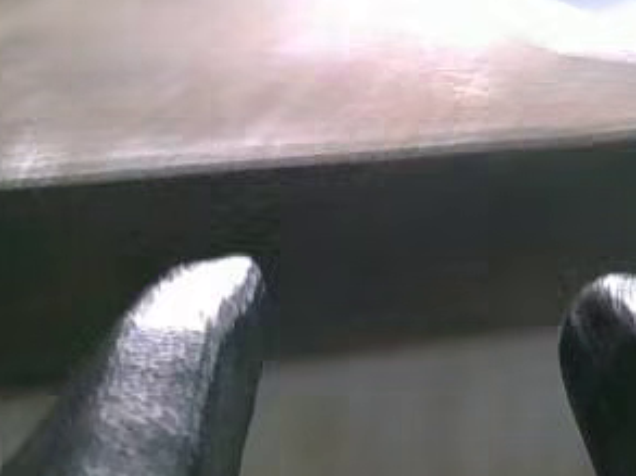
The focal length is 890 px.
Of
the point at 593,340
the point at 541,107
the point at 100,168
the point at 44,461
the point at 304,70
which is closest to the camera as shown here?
the point at 44,461

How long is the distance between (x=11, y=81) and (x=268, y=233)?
0.138 m

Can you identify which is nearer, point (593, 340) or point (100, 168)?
point (593, 340)

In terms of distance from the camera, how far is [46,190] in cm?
26.5

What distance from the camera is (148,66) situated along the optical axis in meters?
0.369

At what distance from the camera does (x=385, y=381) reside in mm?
333

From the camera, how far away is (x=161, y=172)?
270 millimetres

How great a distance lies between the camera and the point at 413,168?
28.3cm

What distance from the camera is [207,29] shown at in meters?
0.422

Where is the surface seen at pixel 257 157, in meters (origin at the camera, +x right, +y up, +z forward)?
(-0.019, 0.025, 0.277)

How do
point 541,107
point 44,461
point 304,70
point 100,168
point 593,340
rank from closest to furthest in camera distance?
point 44,461
point 593,340
point 100,168
point 541,107
point 304,70

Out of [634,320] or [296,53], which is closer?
[634,320]

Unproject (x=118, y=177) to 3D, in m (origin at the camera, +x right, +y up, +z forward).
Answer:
(-0.060, 0.018, 0.267)

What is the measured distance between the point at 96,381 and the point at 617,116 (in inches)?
10.88

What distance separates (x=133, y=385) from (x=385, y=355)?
0.259 meters

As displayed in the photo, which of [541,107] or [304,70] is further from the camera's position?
[304,70]

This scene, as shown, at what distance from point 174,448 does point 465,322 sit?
10.46 inches

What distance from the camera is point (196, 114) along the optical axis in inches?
12.40

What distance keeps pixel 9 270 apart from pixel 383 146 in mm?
123

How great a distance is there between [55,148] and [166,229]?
0.046m

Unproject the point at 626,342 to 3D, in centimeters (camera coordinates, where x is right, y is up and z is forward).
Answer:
(3.0, -1.0, 8.5)

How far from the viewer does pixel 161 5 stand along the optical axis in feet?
1.536

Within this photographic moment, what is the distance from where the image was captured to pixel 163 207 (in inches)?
10.78
